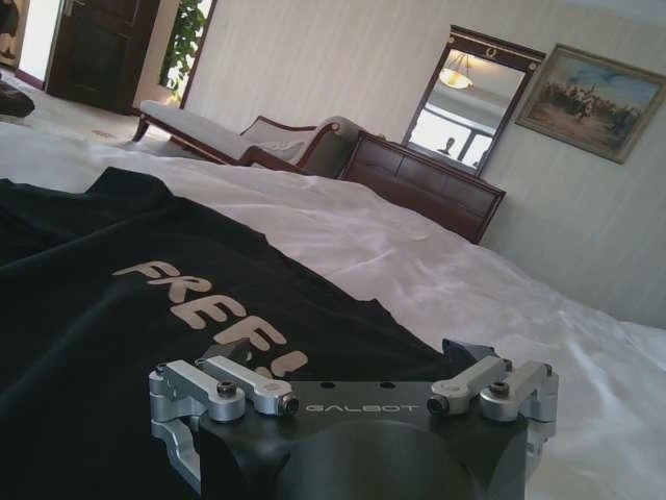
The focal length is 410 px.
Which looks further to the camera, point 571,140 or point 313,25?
point 313,25

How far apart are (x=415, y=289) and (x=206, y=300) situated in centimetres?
36.3

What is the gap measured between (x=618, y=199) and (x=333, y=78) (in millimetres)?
2311

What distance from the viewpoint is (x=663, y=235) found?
8.733ft

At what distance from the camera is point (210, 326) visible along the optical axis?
290 mm

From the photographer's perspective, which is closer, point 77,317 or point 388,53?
point 77,317

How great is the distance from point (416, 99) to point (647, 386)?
9.555ft

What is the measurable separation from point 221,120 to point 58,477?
398.4 cm

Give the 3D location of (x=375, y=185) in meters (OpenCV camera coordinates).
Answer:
(0.336, -0.482, 2.923)

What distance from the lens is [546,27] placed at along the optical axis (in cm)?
279.1

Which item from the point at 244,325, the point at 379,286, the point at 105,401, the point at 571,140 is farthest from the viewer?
the point at 571,140

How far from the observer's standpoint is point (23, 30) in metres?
3.556

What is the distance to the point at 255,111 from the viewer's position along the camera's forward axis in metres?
3.675

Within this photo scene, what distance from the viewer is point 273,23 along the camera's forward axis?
352.6cm

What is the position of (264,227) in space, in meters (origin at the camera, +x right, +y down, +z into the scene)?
(-0.093, -0.037, 0.596)

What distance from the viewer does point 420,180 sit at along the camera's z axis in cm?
280.0

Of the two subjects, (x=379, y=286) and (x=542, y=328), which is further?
(x=542, y=328)

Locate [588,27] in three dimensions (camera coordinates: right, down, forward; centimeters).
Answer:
(174.6, -151.3, 270.3)

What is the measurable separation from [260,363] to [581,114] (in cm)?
322.5

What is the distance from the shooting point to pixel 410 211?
4.667 ft

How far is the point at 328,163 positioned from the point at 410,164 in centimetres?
63.0

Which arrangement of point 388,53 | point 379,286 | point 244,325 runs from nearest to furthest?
point 244,325
point 379,286
point 388,53

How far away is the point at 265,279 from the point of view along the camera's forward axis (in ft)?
1.323
